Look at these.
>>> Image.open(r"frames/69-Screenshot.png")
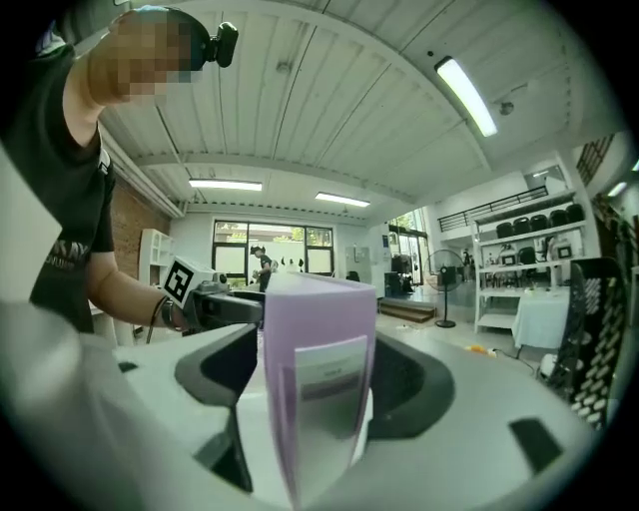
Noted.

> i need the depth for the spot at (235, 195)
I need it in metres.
3.08 meters
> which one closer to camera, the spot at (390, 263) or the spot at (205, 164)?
the spot at (205, 164)
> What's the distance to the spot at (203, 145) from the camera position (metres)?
1.58 meters
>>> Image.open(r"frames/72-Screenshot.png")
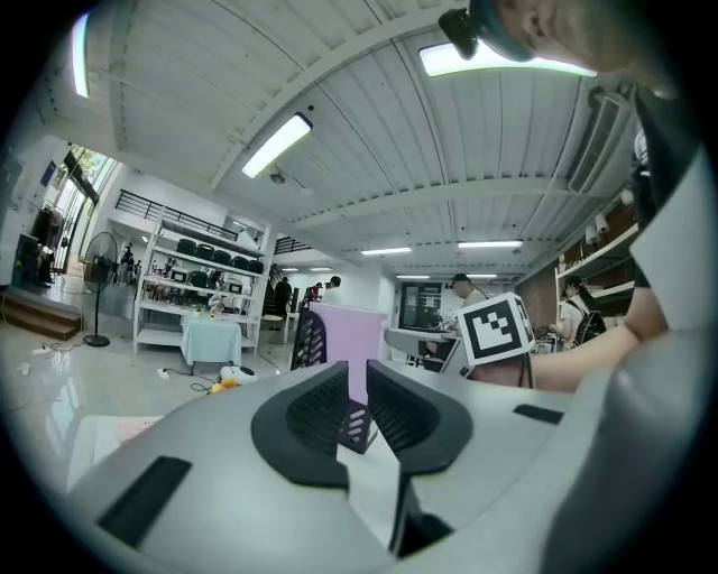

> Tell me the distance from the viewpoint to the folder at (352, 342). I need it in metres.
0.36 meters
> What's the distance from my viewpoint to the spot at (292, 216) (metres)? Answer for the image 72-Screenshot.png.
3.48 meters
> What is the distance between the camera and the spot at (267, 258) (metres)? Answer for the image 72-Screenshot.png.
3.19 meters
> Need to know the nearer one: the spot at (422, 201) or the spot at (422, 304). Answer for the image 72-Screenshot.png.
the spot at (422, 201)
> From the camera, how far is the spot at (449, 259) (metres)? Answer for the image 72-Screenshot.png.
4.65 meters
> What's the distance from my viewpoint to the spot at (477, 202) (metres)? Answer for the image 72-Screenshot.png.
2.16 meters
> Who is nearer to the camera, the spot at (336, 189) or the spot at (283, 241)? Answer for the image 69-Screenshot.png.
the spot at (336, 189)
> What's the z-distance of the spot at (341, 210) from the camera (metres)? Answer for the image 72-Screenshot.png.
2.95 meters
